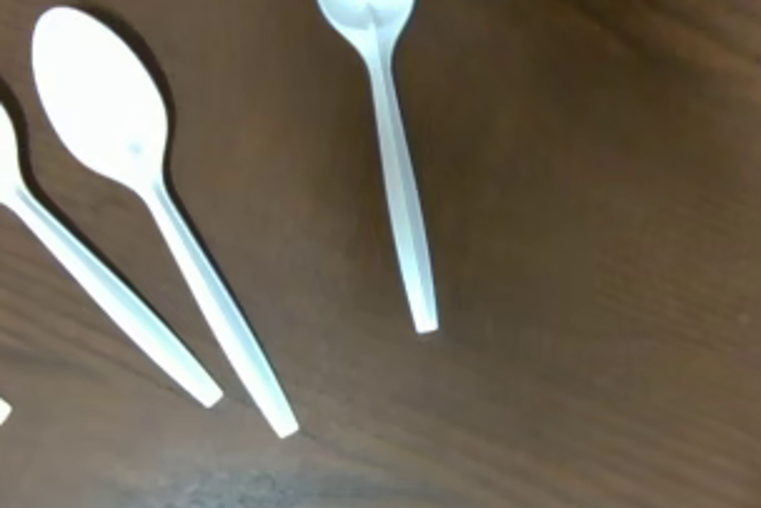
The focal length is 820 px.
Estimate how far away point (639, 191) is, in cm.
31.3
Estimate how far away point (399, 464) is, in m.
0.30
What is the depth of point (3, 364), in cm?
28.8
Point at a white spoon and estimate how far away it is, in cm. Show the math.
Pixel: (93, 81)
Opposite edges: (49, 10), (290, 432)
Apparent span = sqrt((290 - 49)^2 + (432 - 10)^2) = 486 px
Actual span: about 17.1 cm
Distance from the camera = focal length * actual span / apparent span = 820 * 17.1 / 486 = 28.9 cm
